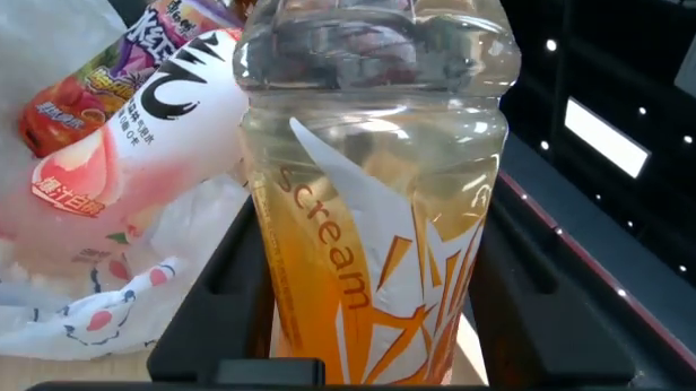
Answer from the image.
Now find how far point (136, 303) is from point (27, 27).
Options: 25.5 inches | 12.6 inches | 17.9 inches | 8.8 inches
Answer: 8.8 inches
which is nearer, point (63, 367) or point (27, 27)
Options: point (63, 367) | point (27, 27)
Answer: point (63, 367)
How much farther from the camera is point (45, 57) than point (132, 109)?
Options: 2.2 inches | 3.2 inches
Answer: 3.2 inches
Need depth of point (33, 225) from the camera.
Options: 2.5 inches | 1.5 inches | 4.2 inches | 7.0 inches
Answer: 7.0 inches
How far is point (45, 57) to point (132, 109)?
Options: 8.8 inches | 6.0 inches | 4.1 inches | 2.8 inches
Answer: 6.0 inches
